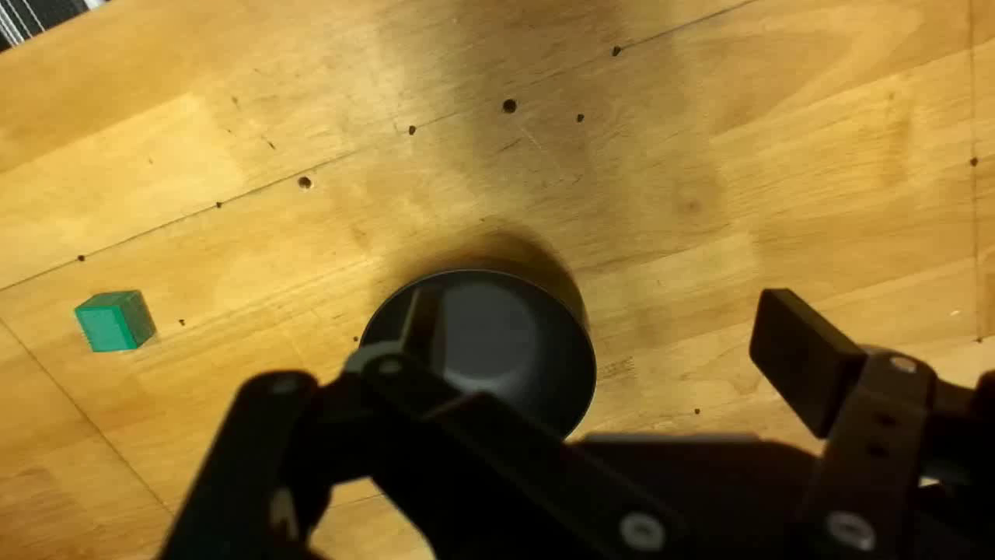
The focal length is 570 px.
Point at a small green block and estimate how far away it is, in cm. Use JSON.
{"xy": [112, 313], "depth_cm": 44.4}
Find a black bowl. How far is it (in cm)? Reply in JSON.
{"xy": [519, 351], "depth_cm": 46.2}
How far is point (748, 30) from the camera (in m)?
0.368
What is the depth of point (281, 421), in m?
0.096
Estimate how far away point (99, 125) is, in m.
0.413
